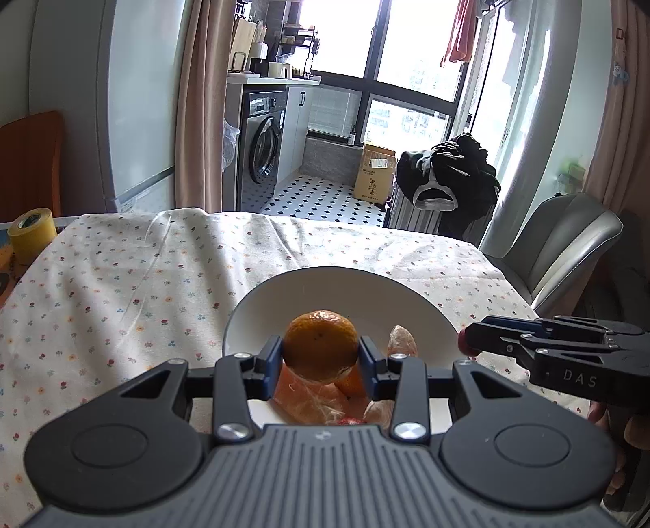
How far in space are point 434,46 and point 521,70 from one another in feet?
4.122

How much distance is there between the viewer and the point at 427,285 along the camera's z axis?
0.382 meters

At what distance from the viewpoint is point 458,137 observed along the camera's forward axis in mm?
1051

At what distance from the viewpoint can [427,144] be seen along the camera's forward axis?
2.463m

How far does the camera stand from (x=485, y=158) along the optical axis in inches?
40.58

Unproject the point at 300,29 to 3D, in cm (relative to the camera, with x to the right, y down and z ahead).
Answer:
(-18.6, -213.0, 203.4)

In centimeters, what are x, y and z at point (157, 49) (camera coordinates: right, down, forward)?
(-51.4, -69.6, 65.3)

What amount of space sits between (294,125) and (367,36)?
1106 mm

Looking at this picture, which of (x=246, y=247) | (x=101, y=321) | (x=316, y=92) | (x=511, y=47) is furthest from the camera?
(x=316, y=92)

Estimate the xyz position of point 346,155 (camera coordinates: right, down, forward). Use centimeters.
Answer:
(22.9, -102.7, 256.2)

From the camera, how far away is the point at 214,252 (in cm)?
34.5

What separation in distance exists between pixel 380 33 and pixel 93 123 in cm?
240.1

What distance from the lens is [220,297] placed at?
297 mm

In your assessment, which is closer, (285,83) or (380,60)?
(285,83)

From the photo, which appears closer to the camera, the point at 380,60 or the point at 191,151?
the point at 191,151

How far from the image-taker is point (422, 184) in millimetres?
1118

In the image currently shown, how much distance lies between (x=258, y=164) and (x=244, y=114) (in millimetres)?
391

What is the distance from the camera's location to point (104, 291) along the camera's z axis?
0.875ft

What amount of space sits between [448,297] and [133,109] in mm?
950

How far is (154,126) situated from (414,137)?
2.308m

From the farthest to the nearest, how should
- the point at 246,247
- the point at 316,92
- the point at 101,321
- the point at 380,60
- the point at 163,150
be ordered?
1. the point at 316,92
2. the point at 380,60
3. the point at 163,150
4. the point at 246,247
5. the point at 101,321

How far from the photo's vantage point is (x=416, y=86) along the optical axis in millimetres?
2177

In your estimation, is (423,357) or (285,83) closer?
(423,357)
